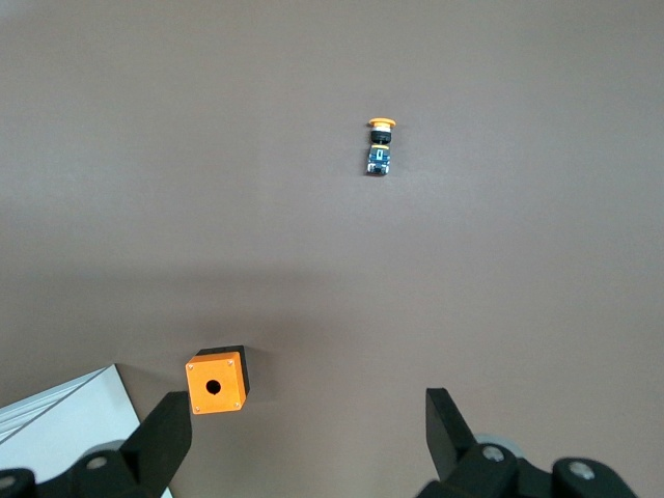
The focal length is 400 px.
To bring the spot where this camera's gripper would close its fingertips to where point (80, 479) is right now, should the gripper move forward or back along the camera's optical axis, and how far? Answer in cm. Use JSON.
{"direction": "back", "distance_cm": 6.6}

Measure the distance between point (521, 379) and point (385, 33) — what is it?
0.576 meters

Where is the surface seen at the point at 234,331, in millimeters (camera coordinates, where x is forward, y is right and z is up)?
(637, -158, -128)

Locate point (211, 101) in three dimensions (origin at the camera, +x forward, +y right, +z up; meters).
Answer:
(0.604, -0.186, 0.226)

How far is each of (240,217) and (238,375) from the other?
0.774 feet

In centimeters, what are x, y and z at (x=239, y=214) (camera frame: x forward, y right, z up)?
(62.0, -14.7, 5.6)

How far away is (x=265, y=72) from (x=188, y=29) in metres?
0.130

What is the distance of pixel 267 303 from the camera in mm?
632

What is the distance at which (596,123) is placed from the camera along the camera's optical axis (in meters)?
0.602

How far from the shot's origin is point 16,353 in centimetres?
64.2

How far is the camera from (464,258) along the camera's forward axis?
2.043 feet

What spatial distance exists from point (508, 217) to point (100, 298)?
654 mm

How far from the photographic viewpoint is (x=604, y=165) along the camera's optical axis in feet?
1.992

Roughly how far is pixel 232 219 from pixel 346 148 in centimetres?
20.4

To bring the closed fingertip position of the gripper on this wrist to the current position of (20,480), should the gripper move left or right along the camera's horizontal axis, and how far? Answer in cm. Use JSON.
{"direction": "left", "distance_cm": 6.5}

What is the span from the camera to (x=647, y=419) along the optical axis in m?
0.644

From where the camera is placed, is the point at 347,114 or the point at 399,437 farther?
the point at 399,437

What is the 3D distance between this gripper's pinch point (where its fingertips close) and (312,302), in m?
0.468

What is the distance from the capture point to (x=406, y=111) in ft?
1.979

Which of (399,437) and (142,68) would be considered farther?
(399,437)

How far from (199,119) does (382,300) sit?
1.292 ft

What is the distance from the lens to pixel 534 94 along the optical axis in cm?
59.9

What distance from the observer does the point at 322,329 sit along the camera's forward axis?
63.5 cm

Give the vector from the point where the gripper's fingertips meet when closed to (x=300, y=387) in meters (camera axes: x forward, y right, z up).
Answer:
(0.480, -0.044, -0.160)

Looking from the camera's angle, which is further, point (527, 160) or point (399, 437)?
point (399, 437)
